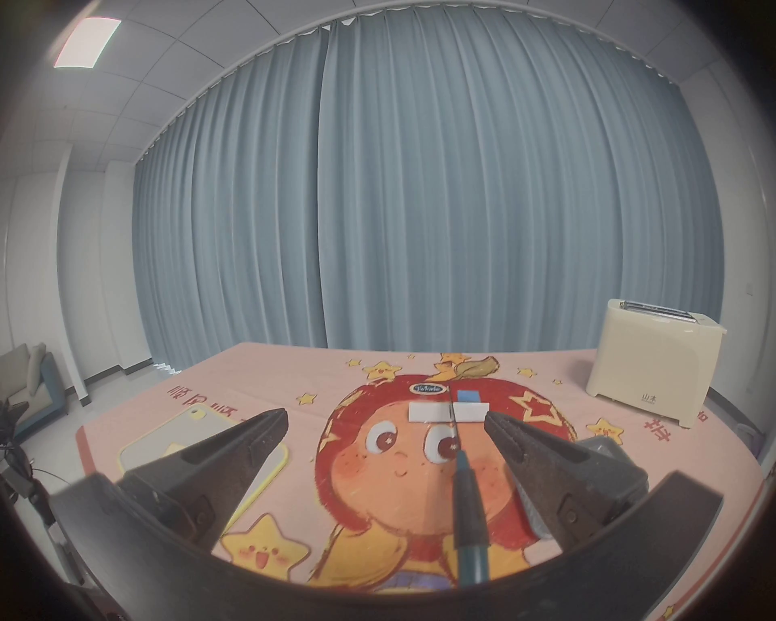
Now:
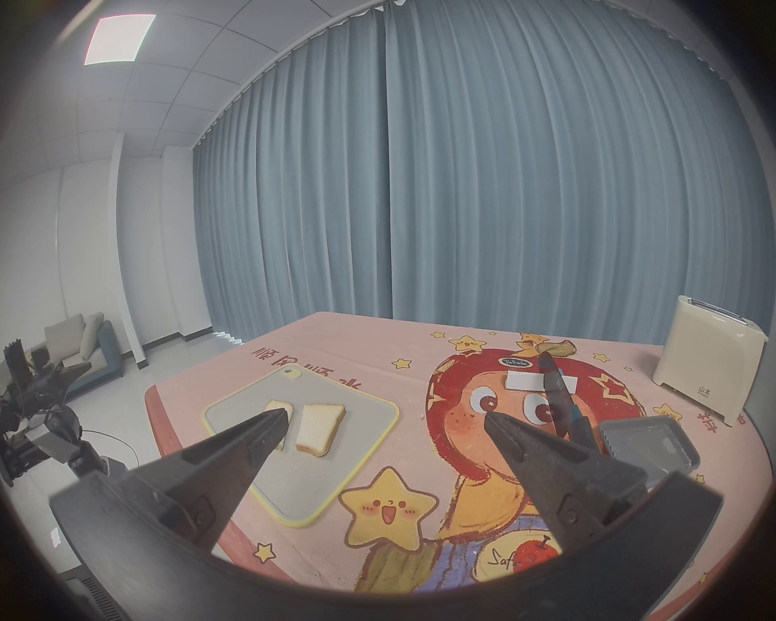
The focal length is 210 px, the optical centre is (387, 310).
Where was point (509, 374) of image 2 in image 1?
[413, 404]
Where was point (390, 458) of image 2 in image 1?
[271, 504]
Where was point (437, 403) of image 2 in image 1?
[331, 443]
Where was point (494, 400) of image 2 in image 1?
[392, 437]
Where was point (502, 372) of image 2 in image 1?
[409, 402]
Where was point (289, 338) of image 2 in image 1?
[205, 374]
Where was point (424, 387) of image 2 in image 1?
[321, 424]
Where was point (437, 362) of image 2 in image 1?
[344, 394]
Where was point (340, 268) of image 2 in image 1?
[273, 293]
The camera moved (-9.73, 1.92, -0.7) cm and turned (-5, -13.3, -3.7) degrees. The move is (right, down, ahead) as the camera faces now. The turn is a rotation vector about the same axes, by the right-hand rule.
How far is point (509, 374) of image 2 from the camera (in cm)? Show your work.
In image 1: (413, 404)
Lens distortion: too large to triangulate
Depth by eye: about 29.4 cm
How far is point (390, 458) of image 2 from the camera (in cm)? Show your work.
In image 1: (271, 504)
Lens distortion: too large to triangulate
Depth by eye: about 20.1 cm
